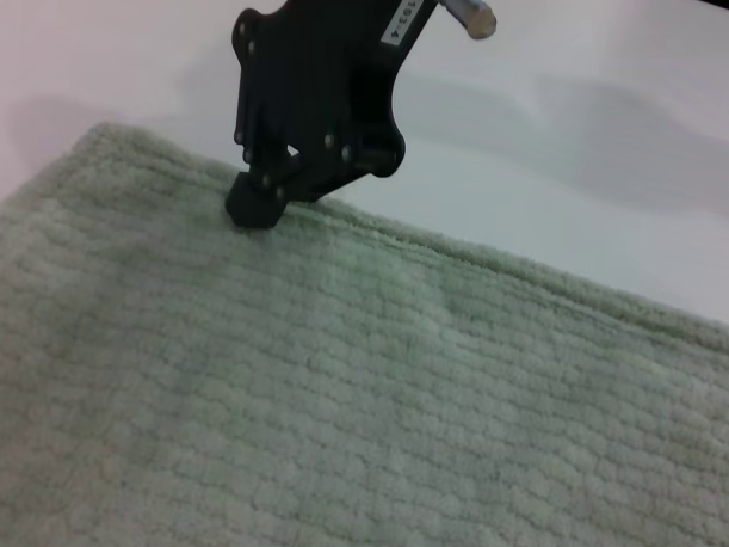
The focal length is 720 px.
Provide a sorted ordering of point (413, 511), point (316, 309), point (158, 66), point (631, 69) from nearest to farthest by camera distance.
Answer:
1. point (413, 511)
2. point (316, 309)
3. point (158, 66)
4. point (631, 69)

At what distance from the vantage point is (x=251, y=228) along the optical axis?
29.2cm

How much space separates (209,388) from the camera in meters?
0.238

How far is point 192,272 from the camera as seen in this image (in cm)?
27.1

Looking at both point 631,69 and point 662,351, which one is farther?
point 631,69

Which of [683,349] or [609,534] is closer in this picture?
[609,534]

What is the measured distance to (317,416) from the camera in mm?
239

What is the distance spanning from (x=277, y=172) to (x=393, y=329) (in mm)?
72

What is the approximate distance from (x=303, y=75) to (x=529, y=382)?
134 mm

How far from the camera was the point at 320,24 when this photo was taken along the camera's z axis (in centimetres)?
22.8

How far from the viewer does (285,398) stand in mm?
241

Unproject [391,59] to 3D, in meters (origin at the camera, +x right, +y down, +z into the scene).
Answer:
(0.009, -0.067, 0.229)

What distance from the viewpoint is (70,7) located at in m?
0.384

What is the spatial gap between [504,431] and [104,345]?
13.7 centimetres

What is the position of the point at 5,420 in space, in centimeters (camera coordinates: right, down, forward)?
(-10.7, 4.4, 21.8)

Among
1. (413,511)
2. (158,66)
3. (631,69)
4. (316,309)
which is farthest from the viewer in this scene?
(631,69)

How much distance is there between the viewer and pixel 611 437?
255 millimetres

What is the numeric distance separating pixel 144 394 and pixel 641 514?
163 mm

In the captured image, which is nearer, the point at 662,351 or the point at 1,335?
the point at 1,335

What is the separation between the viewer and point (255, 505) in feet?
0.701

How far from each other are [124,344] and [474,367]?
123 millimetres

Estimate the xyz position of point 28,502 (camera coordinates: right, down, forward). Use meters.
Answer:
(-0.093, 0.063, 0.203)
